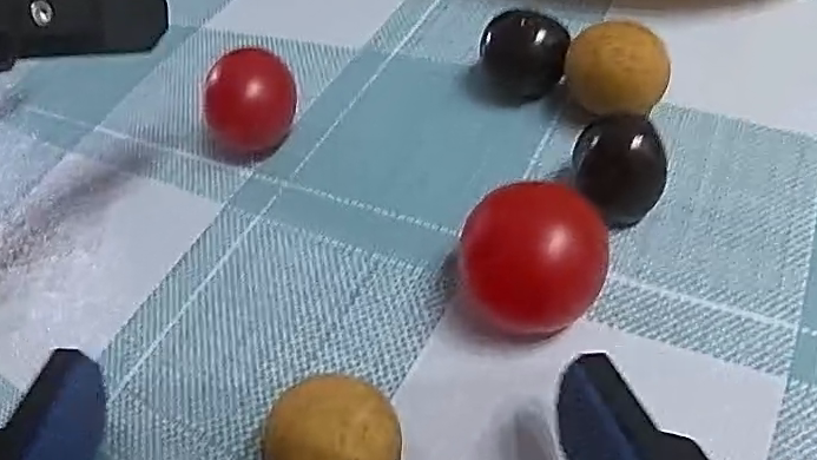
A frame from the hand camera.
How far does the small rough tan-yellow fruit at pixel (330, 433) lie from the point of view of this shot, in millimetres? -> 110 mm.
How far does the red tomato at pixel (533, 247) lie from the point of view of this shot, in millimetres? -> 123 mm.
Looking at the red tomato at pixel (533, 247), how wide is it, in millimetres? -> 27 mm.
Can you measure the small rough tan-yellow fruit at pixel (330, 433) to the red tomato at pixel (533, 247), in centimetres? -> 4.7 cm.
